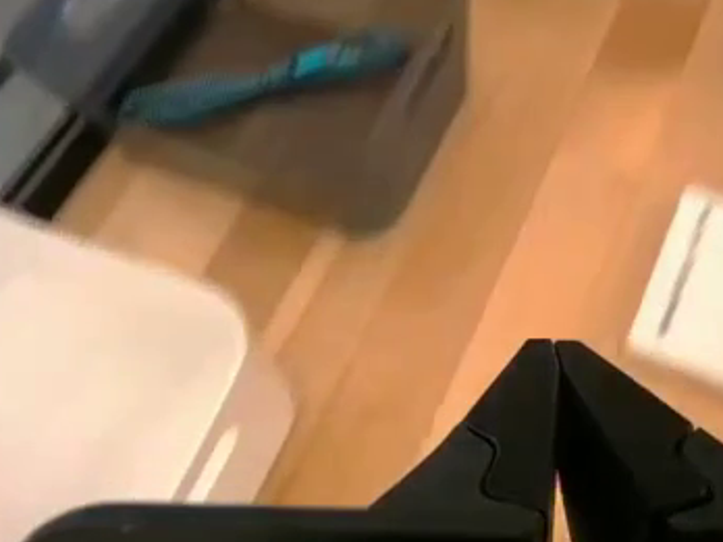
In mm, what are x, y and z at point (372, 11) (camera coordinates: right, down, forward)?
(8, -162, 420)

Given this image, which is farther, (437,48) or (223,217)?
(223,217)

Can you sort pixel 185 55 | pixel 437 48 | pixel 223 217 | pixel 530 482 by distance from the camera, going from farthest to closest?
1. pixel 185 55
2. pixel 223 217
3. pixel 437 48
4. pixel 530 482

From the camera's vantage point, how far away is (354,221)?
34.0 cm

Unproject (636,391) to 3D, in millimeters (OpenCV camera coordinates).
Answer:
(35, 15, 81)

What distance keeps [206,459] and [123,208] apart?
0.199m

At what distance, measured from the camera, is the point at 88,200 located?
404 mm

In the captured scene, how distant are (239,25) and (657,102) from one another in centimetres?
26.4

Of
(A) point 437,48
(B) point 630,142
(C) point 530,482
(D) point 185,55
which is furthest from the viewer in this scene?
(D) point 185,55

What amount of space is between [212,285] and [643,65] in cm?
26.5

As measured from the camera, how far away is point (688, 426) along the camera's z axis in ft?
0.232

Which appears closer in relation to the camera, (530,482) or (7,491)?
(530,482)

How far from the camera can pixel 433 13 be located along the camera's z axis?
40.8 centimetres

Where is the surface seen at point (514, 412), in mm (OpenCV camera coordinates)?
(18, 16, 76)

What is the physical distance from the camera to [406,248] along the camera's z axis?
0.343 metres

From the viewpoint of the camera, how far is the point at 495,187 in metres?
0.347

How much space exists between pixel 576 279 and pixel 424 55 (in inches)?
4.97

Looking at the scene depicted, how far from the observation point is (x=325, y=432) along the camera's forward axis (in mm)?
309

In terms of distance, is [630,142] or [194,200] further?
[194,200]

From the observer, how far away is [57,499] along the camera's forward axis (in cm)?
32.5

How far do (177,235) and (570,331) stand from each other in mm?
212

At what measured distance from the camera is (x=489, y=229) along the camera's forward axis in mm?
336

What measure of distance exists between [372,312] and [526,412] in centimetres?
25.5
